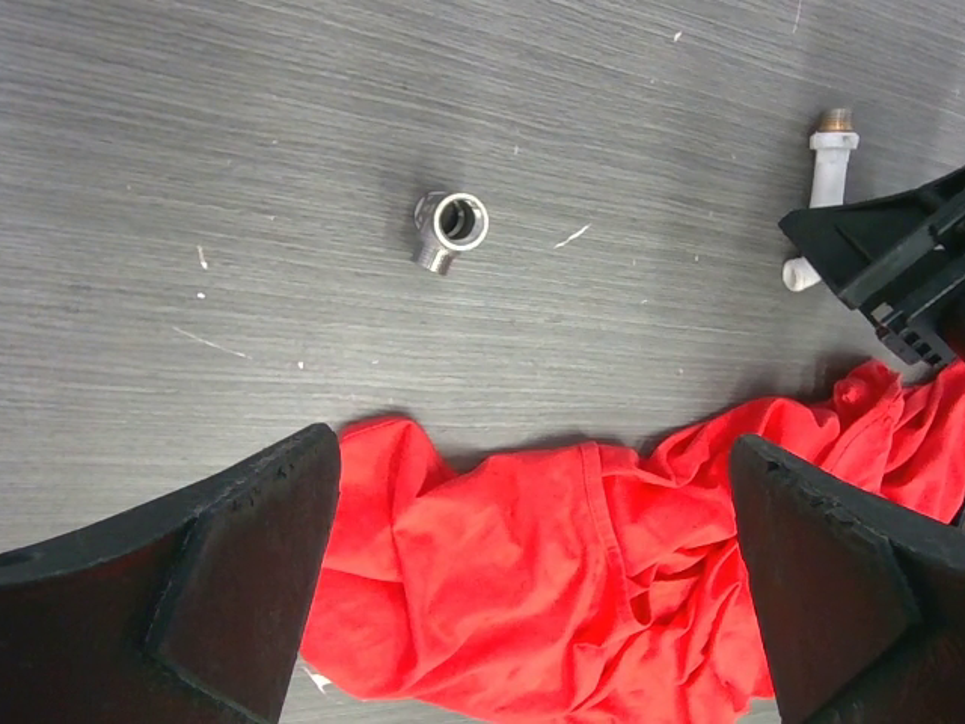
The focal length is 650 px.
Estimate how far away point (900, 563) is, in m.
0.078
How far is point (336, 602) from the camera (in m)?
0.344
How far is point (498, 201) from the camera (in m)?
0.344
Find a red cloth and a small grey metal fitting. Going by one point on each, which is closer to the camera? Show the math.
Red cloth: pixel (534, 589), depth ≈ 37.2 cm
Small grey metal fitting: pixel (450, 214), depth ≈ 30.3 cm
Compare the depths: 30.3 < 37.2
Answer: small grey metal fitting
